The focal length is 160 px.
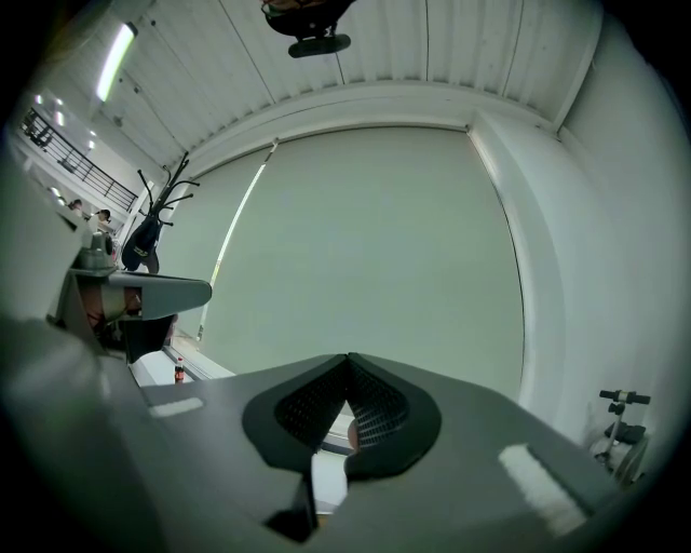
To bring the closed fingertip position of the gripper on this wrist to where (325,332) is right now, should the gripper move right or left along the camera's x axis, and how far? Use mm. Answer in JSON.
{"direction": "left", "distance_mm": 83}

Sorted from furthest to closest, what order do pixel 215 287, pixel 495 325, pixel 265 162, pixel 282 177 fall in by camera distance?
pixel 265 162, pixel 282 177, pixel 215 287, pixel 495 325

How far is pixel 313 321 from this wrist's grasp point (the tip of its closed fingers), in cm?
61.0

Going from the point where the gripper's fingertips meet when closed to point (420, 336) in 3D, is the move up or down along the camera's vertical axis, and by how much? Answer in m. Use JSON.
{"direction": "down", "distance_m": 0.186}

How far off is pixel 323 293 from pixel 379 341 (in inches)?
12.35

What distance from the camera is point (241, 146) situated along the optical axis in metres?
1.326

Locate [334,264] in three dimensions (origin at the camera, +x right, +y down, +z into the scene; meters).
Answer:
(-0.058, -0.049, 0.743)

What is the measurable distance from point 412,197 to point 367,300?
0.587 metres

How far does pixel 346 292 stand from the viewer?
69.1 cm

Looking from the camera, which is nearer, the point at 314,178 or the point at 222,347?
the point at 222,347

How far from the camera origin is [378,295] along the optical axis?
658 mm

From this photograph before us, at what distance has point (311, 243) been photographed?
0.806m

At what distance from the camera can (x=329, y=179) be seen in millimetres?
927

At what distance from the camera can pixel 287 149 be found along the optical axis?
1.182 m

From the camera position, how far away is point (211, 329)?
78.8 centimetres

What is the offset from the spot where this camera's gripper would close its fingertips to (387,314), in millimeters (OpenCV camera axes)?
(167, 107, 520)

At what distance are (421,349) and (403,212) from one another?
0.628 metres

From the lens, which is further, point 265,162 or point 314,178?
point 265,162

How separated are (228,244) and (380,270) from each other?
1010 mm

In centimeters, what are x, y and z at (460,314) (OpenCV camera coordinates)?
(45.4, 16.0, 56.2)

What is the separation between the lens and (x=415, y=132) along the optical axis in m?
0.943

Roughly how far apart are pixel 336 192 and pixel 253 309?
78.9 cm

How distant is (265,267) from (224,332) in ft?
1.473

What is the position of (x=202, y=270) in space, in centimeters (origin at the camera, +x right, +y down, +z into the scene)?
(-105.9, -3.1, 96.0)

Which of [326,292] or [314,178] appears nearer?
[326,292]

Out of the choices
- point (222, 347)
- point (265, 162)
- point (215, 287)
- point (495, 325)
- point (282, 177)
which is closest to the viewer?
point (495, 325)

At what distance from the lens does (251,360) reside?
682mm
